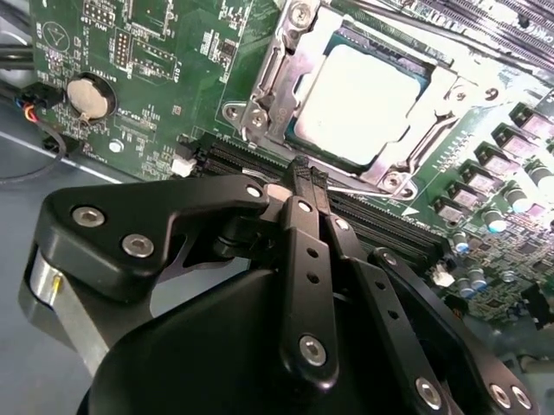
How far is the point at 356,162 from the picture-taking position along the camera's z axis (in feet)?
0.52

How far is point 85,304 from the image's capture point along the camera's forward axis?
65mm

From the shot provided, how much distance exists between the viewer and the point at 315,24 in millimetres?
126

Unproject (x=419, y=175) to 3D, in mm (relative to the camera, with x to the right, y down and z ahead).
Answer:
(69, -14, 165)

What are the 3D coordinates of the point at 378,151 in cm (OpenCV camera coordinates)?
(4.6, -2.4, 15.3)

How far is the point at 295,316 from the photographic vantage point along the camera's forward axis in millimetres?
67

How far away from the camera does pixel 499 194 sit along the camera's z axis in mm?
164

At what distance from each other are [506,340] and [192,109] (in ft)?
0.76

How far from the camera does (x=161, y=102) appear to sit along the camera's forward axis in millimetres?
163

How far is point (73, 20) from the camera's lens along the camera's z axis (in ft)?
0.48

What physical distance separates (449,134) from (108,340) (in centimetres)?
14.9

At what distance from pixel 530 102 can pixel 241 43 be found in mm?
119

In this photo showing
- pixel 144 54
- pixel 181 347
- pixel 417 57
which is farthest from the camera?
pixel 144 54

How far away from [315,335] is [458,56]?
0.12 meters

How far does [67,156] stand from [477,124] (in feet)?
0.66

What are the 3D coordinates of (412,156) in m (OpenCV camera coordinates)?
(0.061, -0.022, 0.153)

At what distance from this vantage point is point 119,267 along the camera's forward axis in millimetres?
65

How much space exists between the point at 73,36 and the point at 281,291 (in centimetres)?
15.1

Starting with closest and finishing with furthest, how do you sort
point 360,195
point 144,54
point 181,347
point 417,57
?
point 181,347 → point 417,57 → point 144,54 → point 360,195

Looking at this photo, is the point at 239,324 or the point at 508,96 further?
the point at 508,96

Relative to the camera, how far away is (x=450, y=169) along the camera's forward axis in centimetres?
16.0

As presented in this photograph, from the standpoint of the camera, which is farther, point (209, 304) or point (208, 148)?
point (208, 148)

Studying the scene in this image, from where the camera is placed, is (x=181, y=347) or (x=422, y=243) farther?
(x=422, y=243)
